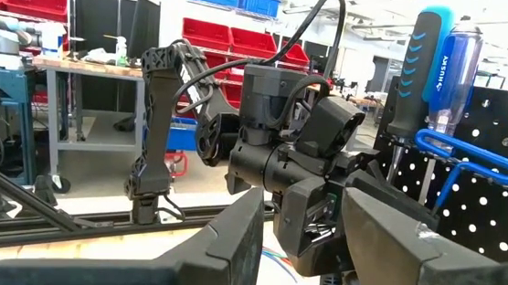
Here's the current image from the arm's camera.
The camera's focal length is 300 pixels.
lateral move to align with the blue handle at pixel x=505, y=180 = 14.8 cm to the right.
the black handle at pixel x=406, y=123 lateral position vs fingertips = 11.0 cm to the right.
the black handle at pixel x=406, y=123 approach depth from fingertips = 16.5 cm.
the blue handle at pixel x=505, y=180 ahead of fingertips along the tool axis = 8.4 cm.
